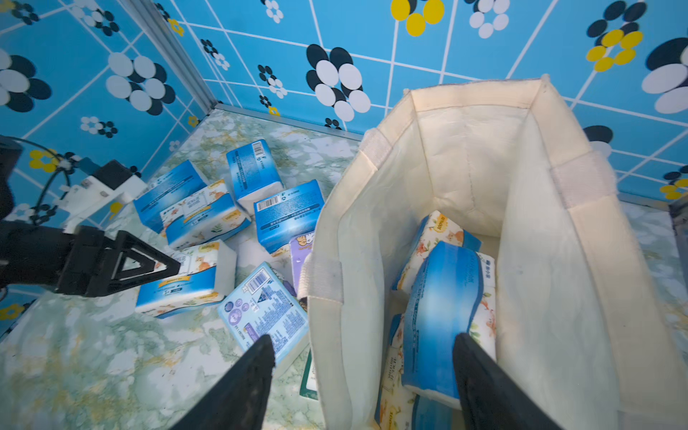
fingertips to the blue tissue pack seen at column 287, row 214 along approach axis - 33 cm
measured depth of the purple circle seen at column 235, row 315 - 37 cm
the purple circle seen at column 235, row 315 side-to-side offset - 19 cm left
the blue tissue pack seen at column 287, row 214 lateral side - Left
